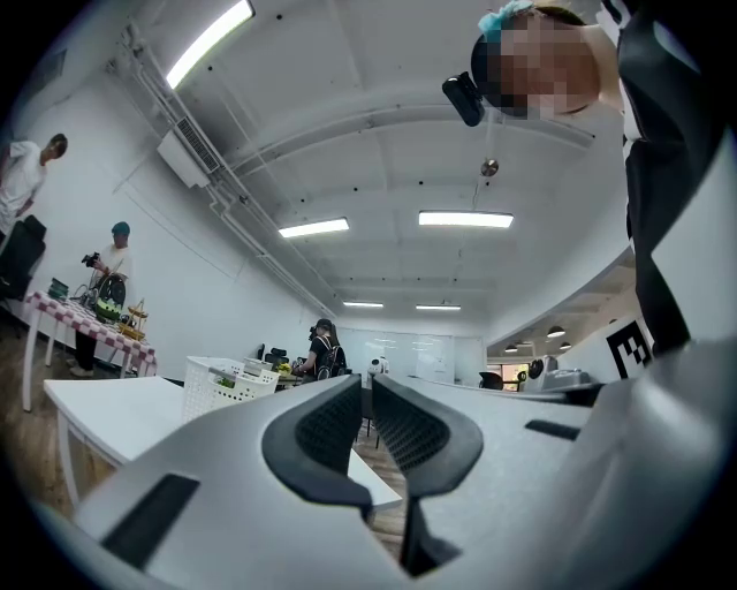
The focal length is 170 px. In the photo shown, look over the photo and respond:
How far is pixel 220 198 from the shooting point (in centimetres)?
198.7

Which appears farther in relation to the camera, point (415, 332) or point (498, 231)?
point (415, 332)

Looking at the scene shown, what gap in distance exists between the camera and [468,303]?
5.322 metres

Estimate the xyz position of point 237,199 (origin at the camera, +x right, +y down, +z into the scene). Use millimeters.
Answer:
(-2144, -1519, 2282)

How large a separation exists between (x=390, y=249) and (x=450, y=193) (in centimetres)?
181.6

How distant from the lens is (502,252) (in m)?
3.333

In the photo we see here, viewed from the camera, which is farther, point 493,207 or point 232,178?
point 493,207

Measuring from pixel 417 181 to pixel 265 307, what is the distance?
401.9 cm

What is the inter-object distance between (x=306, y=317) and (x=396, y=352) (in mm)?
3036

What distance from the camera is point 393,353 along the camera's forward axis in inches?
204.22

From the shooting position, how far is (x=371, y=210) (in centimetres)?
297.1

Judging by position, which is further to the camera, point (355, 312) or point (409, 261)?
point (355, 312)

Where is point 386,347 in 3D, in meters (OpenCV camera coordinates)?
(0.604, 1.775, 5.312)

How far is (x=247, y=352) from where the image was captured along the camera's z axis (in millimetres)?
3208

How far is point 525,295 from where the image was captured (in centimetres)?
298.5

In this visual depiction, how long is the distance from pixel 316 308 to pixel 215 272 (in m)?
3.512

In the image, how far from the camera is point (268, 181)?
2.482 m
